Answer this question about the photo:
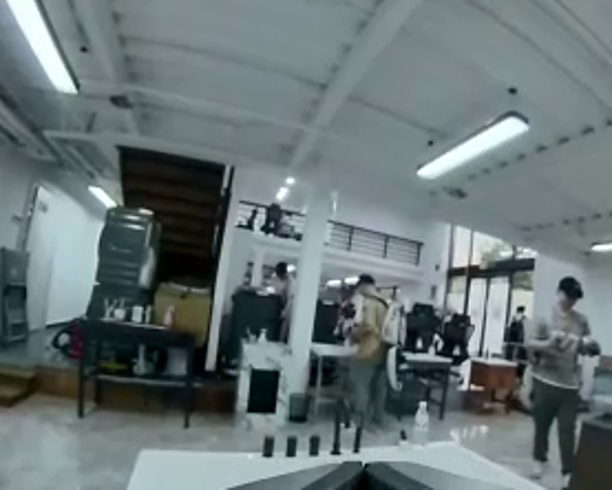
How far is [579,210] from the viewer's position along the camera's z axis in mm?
3416

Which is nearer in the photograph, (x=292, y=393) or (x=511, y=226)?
(x=292, y=393)

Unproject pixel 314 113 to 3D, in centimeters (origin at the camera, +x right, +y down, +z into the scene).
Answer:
(5.9, -112.6, 282.7)

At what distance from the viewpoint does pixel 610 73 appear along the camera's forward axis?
1.555m

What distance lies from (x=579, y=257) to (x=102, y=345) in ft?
21.396

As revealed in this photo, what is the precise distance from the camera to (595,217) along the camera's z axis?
135.09 inches

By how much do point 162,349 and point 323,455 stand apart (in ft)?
9.031

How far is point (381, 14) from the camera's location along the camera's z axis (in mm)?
1688

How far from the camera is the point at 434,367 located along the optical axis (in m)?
3.656

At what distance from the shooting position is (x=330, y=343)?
373.8 centimetres

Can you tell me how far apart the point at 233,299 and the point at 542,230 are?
4.368 m

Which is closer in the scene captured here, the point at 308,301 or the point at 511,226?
the point at 308,301

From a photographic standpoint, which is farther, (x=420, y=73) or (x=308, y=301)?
(x=308, y=301)

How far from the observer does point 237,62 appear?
7.989ft

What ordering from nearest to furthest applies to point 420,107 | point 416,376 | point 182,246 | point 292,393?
point 420,107
point 292,393
point 416,376
point 182,246

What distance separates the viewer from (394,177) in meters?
3.875

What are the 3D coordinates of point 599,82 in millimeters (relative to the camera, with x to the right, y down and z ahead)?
(1887, -1186, 1658)

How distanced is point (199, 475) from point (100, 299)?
2838 mm

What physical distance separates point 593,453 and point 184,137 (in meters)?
4.425

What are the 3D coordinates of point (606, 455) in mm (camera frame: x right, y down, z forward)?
(1500, 1026, 1051)

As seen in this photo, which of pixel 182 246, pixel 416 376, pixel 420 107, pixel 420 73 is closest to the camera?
pixel 420 73

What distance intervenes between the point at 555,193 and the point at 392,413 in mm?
3292

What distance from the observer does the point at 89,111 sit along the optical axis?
319.7cm
